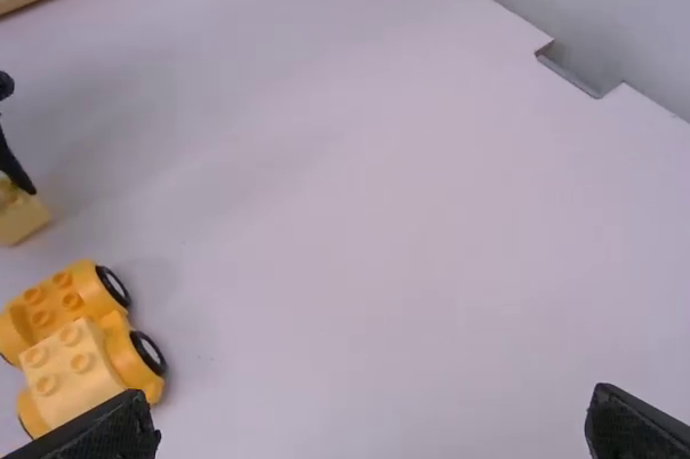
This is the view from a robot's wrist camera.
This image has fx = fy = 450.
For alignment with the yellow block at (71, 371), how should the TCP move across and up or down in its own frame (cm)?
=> left by 13.6 cm / down by 6.6 cm
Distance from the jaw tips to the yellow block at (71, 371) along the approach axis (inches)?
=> 3.4 in
